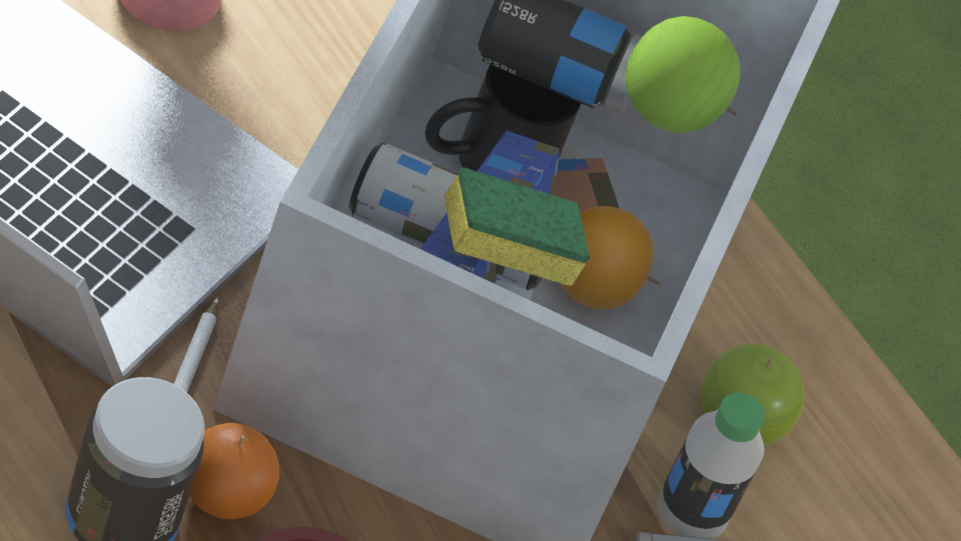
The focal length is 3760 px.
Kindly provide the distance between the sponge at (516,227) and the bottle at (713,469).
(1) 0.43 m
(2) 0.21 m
(2)
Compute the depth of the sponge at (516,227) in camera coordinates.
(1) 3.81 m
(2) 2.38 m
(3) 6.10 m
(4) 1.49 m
(2)
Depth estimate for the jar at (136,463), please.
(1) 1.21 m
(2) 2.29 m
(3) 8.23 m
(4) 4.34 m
(2)
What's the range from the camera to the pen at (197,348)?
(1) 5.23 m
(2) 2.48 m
(2)
